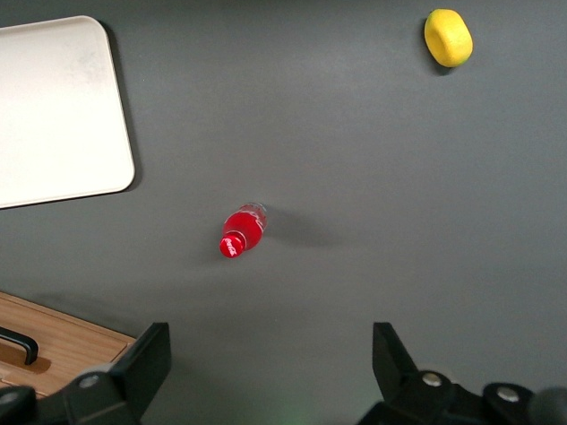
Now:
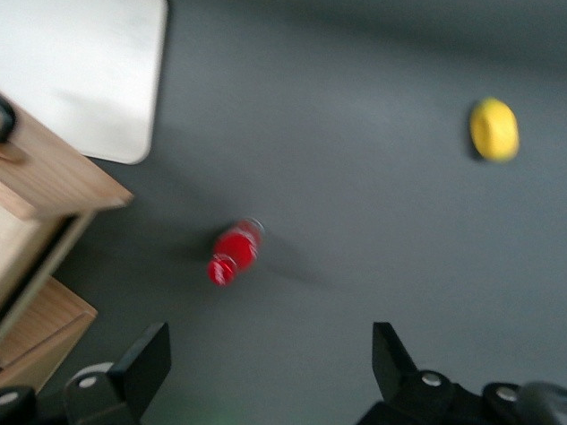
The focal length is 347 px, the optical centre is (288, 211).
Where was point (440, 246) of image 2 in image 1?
[437, 167]
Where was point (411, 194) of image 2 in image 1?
[392, 127]
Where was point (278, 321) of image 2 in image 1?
[309, 292]
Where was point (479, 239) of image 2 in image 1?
[473, 148]
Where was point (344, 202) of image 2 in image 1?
[332, 156]
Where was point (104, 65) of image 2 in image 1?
[70, 108]
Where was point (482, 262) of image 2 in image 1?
[483, 168]
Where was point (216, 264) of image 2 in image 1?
[225, 239]
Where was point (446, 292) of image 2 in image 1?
[459, 209]
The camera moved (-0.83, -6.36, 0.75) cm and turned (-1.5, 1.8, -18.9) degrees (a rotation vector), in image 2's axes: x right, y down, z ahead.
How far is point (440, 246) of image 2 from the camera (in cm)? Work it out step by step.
In image 1: (437, 167)
Lens distortion: small
Without the rotation = (437, 167) rotated by (1.5, -1.8, 18.9) degrees = (432, 207)
Shift in y = 207 − 246 = -39 px
Pixels from centre = 207 − 211 = -4 px
Depth = (focal length × move down − pixels from centre × move ahead) / shift = (347 × (-6.36) − (-4) × 0.75) / (-39) = (-2206.92 − (-3)) / (-39) = -2203.92 / (-39) = 56.5 cm
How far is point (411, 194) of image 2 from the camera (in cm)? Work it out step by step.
In image 1: (392, 127)
Lens distortion: small
Without the rotation = (392, 127) rotated by (1.5, -1.8, 18.9) degrees = (404, 155)
Shift in y = 155 − 194 = -39 px
Pixels from centre = 155 − 211 = -56 px
Depth = (focal length × move down − pixels from centre × move ahead) / shift = (347 × (-6.36) − (-56) × 0.75) / (-39) = (-2206.92 − (-42)) / (-39) = -2164.92 / (-39) = 55.5 cm
